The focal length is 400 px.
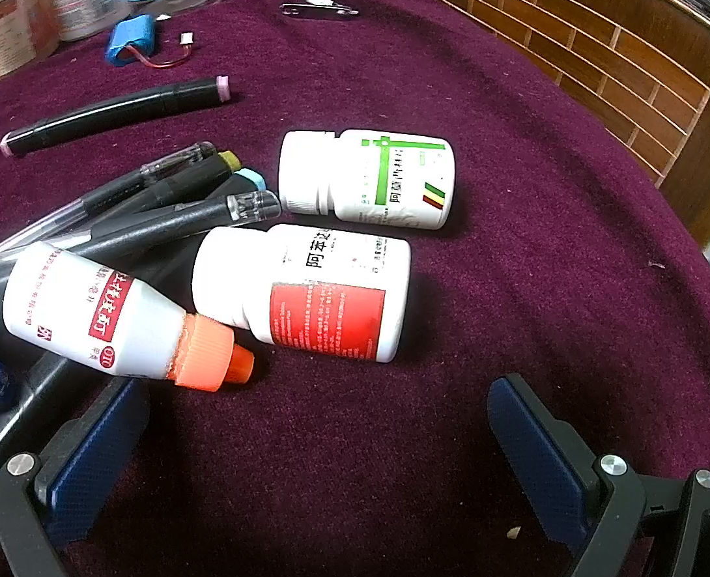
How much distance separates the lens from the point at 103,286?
85 millimetres

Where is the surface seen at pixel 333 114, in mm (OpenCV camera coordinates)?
(-9, -87, 188)

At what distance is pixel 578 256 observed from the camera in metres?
0.147

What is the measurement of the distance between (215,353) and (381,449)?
53mm

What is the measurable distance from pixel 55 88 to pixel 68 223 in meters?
0.171

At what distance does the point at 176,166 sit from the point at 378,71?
0.444ft

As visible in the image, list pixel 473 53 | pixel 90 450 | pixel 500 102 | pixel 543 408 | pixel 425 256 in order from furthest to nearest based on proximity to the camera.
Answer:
pixel 473 53, pixel 500 102, pixel 425 256, pixel 543 408, pixel 90 450

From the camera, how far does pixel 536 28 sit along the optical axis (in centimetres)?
64.5

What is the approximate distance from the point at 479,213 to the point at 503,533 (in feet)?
0.388

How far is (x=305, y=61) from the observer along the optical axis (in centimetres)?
21.8

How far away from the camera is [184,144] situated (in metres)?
0.169

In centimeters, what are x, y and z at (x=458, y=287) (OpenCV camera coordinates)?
(3.6, 0.0, 13.7)

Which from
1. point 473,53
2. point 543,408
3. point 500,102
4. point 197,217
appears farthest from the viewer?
point 473,53

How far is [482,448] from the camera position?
10.7 cm

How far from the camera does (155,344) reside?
0.091 metres

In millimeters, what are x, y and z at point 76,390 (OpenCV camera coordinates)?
(-86, 34, 101)

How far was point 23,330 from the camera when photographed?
0.077 metres

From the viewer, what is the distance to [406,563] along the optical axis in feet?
0.290

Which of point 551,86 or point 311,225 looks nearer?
point 311,225

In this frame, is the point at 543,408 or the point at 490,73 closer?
the point at 543,408

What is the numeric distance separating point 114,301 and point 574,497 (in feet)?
0.370

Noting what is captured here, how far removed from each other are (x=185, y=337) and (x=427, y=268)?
0.276ft

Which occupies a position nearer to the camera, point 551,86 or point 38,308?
point 38,308
